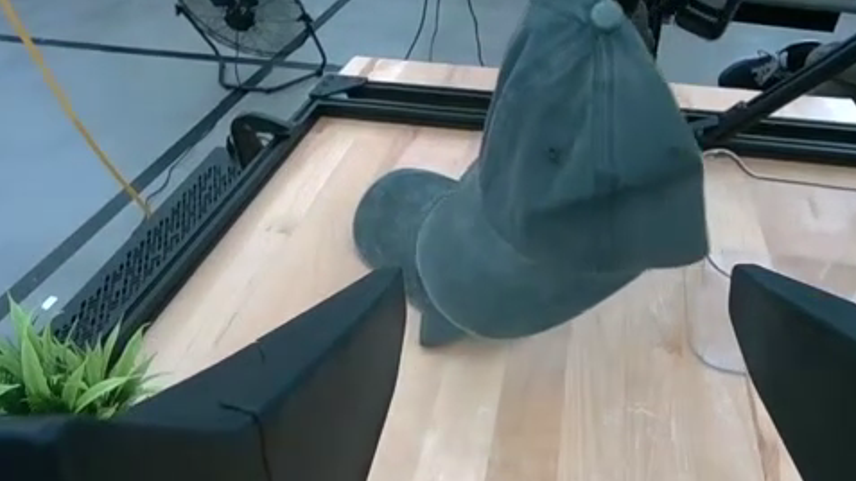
Which way should you move, and how far in each direction, so you point directly at the green potted plant?
Options: 24.6 cm to the right, 13.2 cm up | 24.6 cm to the right, 13.2 cm down | 24.6 cm to the left, 13.2 cm up | 24.6 cm to the left, 13.2 cm down
-> 24.6 cm to the left, 13.2 cm down
how far do I still have to push forward to be even with the green potted plant
Options: 13.8 cm | 7.9 cm
-> 13.8 cm
